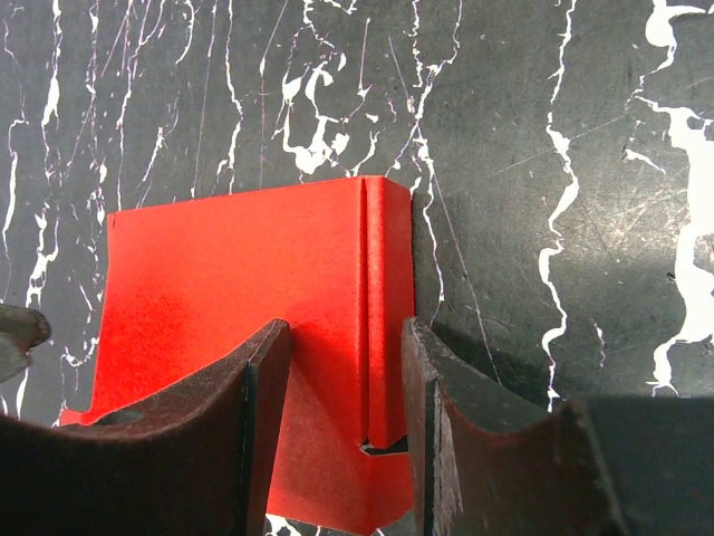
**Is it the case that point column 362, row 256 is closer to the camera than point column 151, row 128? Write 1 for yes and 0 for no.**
1

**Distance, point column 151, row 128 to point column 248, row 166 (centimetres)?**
6.8

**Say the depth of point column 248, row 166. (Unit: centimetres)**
20.4

